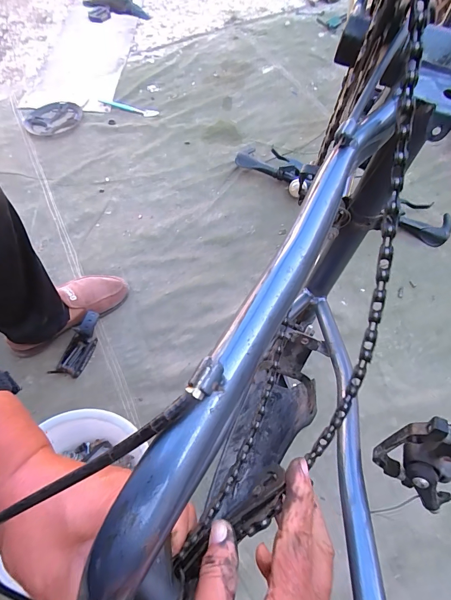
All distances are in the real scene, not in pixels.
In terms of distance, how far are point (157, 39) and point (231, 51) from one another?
0.978ft

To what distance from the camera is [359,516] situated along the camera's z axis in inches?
9.22

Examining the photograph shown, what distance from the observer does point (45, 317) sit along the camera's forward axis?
1.831 ft

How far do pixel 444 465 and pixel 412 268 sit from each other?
2.110 ft

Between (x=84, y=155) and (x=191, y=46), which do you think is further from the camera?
(x=191, y=46)

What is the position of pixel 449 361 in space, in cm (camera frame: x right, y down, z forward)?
(44.1, 12.0, 65.5)

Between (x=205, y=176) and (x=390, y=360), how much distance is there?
2.166 feet

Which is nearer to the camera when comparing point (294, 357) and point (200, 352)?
point (294, 357)

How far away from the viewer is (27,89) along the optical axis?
44.98 inches

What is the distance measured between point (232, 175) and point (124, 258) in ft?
1.20

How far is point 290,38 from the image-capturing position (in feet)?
3.71

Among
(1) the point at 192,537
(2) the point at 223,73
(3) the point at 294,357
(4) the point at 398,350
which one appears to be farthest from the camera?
(2) the point at 223,73

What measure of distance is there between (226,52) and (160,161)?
542 millimetres

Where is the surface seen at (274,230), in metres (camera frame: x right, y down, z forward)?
(0.119, -0.171, 0.817)

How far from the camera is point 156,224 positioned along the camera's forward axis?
33.69 inches

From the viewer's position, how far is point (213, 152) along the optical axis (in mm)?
959

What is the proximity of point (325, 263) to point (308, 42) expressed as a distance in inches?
42.47

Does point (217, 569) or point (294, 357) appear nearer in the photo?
point (217, 569)

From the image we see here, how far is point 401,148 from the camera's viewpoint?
17.7cm

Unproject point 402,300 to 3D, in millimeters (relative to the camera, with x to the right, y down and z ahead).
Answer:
(403, 2, 757)

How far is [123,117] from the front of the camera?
3.403 ft

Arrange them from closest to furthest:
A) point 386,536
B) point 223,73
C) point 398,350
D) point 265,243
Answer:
1. point 386,536
2. point 398,350
3. point 265,243
4. point 223,73

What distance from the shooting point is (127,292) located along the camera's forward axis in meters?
0.75
